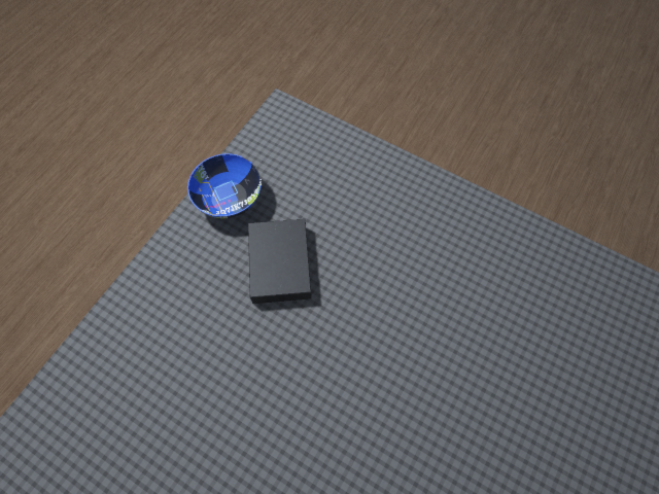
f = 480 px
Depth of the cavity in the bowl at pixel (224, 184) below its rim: 3.1 centimeters
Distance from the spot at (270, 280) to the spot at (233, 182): 15.6 centimeters
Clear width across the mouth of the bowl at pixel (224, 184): 8.8 centimeters
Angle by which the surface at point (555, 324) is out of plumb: 90°
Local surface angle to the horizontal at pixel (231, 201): 0°
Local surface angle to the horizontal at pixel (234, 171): 48°
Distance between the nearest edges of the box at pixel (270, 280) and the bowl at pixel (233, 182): 1.4 centimeters
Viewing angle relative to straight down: 24°
